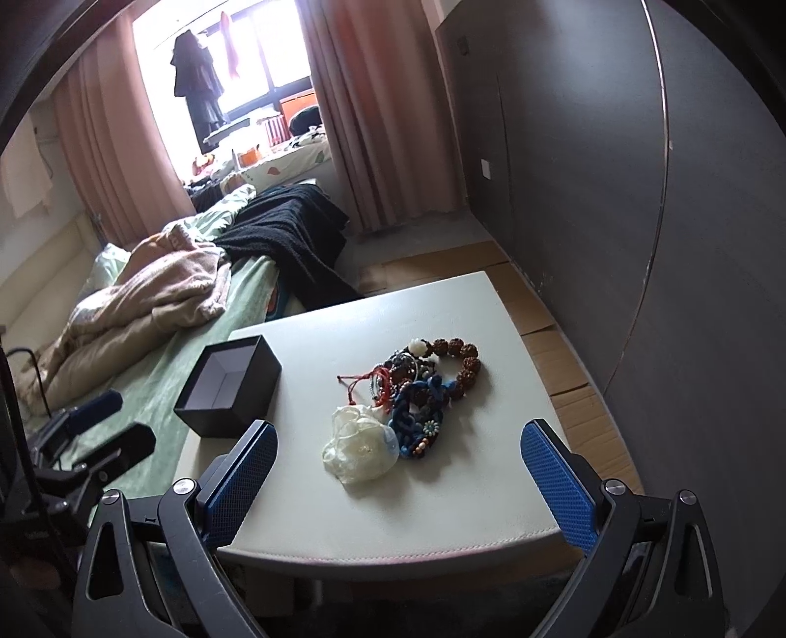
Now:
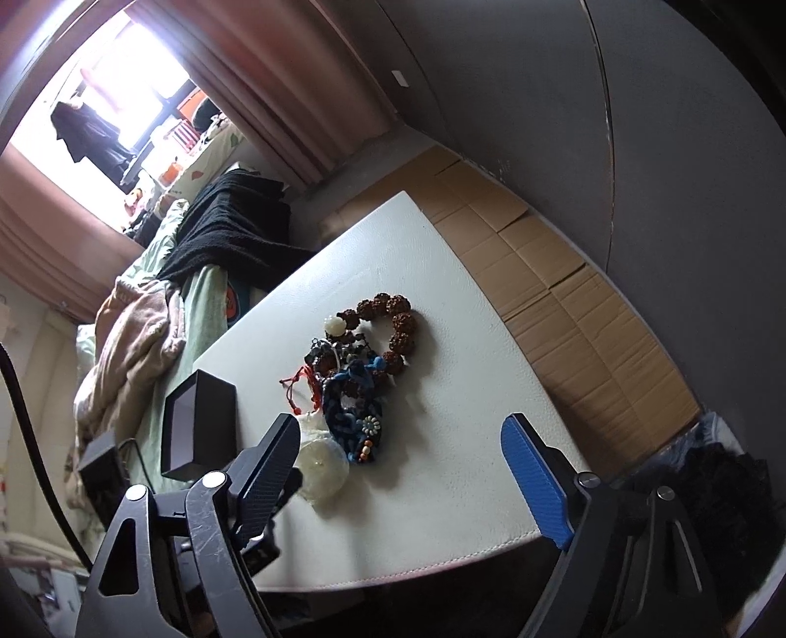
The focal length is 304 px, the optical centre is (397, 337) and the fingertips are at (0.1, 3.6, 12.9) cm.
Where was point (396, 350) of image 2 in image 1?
[463, 381]
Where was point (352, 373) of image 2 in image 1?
[431, 383]
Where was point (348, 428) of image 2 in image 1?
[408, 426]
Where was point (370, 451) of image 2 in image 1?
[424, 447]
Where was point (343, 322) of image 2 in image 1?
[425, 347]
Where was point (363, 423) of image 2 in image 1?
[424, 425]
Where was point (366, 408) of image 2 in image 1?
[429, 415]
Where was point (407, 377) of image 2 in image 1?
[463, 403]
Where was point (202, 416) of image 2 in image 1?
[251, 376]
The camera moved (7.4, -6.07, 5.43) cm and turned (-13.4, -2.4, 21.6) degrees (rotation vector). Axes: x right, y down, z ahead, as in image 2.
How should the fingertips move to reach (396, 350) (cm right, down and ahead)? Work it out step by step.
In image 1: (463, 381)
Lens distortion: small
With the camera's turn undone = (463, 381) rotated by (13.4, 2.4, -21.6) degrees = (475, 281)
Shift in x = 475 - 396 = 79 px
Pixels from centre = 475 - 397 = 78 px
Depth = (focal length * move right - pixels from centre * move ahead) / shift = (304 * 7.4 - 78 * 5.43) / 79 = (2249.6 - 423.54) / 79 = 1826.06 / 79 = 23.1 cm
Right of the camera = (x - centre x) * depth / focal length = (396 - 397) * 23.1 / 304 = -0.1 cm
Down from the camera = (y - centre y) * depth / focal length = (350 - 337) * 23.1 / 304 = 1.0 cm
From the fingertips = (right, down, depth) - fingertips = (-0.1, 1.0, 23.1) - (0.1, 3.6, 12.9) = (-0.2, -2.6, 10.2) cm
Would the fingertips close on that exact spot? no
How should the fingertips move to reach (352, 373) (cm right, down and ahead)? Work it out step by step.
In image 1: (431, 383)
Lens distortion: small
With the camera's turn undone = (431, 383) rotated by (13.4, 2.4, -21.6) degrees = (445, 295)
Shift in x = 445 - 352 = 93 px
Pixels from centre = 445 - 397 = 48 px
Depth = (focal length * move right - pixels from centre * move ahead) / shift = (304 * 7.4 - 48 * 5.43) / 93 = (2249.6 - 260.64) / 93 = 1988.96 / 93 = 21.4 cm
Right of the camera = (x - centre x) * depth / focal length = (352 - 397) * 21.4 / 304 = -3.2 cm
Down from the camera = (y - centre y) * depth / focal length = (373 - 337) * 21.4 / 304 = 2.5 cm
From the fingertips = (right, down, depth) - fingertips = (-3.2, 2.5, 21.4) - (0.1, 3.6, 12.9) = (-3.3, -1.1, 8.5) cm
Would the fingertips close on that exact spot? no
